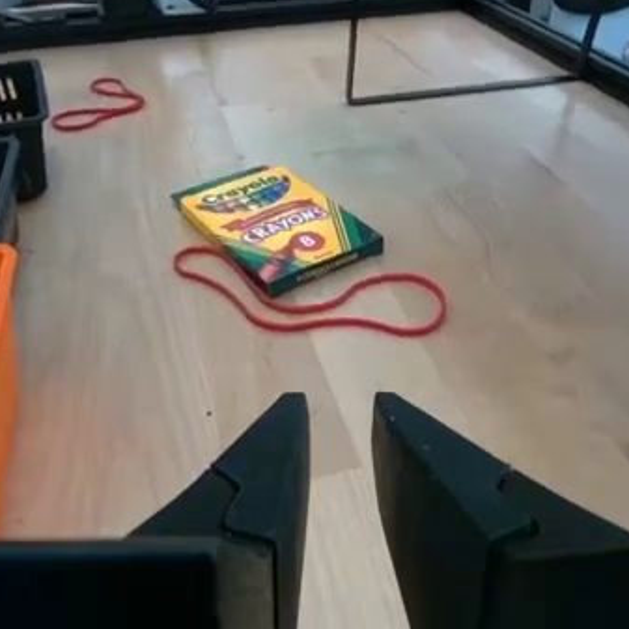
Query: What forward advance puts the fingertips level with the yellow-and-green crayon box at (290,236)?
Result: About 21.1 cm, forward only.
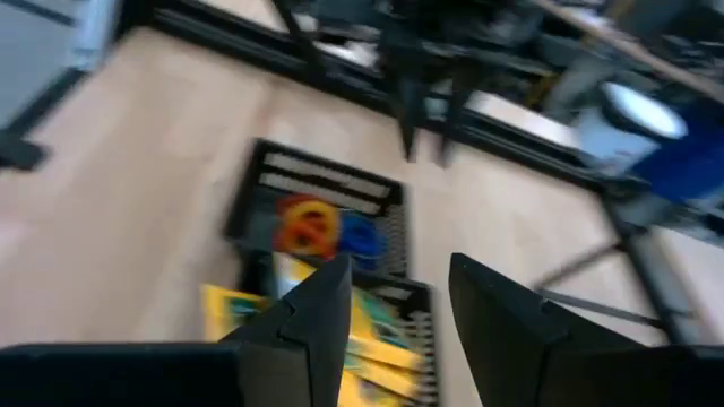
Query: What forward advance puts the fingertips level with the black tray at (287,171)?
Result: About 24.7 cm, forward only.
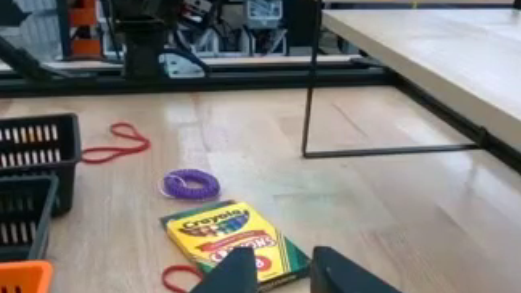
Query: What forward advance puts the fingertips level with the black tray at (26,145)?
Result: About 37.0 cm, forward only.
